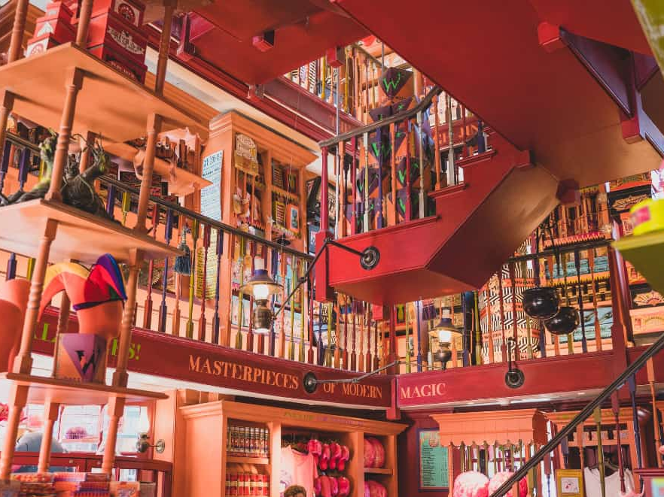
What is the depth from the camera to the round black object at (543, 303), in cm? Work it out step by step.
Edges: (521, 303), (559, 303)
Actual size across the view: about 30.6 cm
Size in the image = 559 - 521 = 38 px
Focal length: about 720 px
Distance = focal length * actual size / size in the image = 720 * 30.6 / 38 = 579.8 cm
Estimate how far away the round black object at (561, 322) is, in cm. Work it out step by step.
Edges: (543, 323), (579, 323)
Actual size across the view: about 30.2 cm
Size in the image = 579 - 543 = 36 px
Distance = focal length * actual size / size in the image = 720 * 30.2 / 36 = 604.0 cm
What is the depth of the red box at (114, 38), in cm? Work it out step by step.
Edges: (89, 26), (147, 45)
Actual size across the view: about 23.2 cm
Size in the image = sqrt((147 - 89)^2 + (45 - 26)^2) = 61 px
Distance = focal length * actual size / size in the image = 720 * 23.2 / 61 = 273.8 cm
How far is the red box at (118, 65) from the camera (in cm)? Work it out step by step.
Edges: (88, 48), (145, 76)
Actual size across the view: about 24.4 cm
Size in the image = sqrt((145 - 88)^2 + (76 - 48)^2) = 64 px
Distance = focal length * actual size / size in the image = 720 * 24.4 / 64 = 274.5 cm
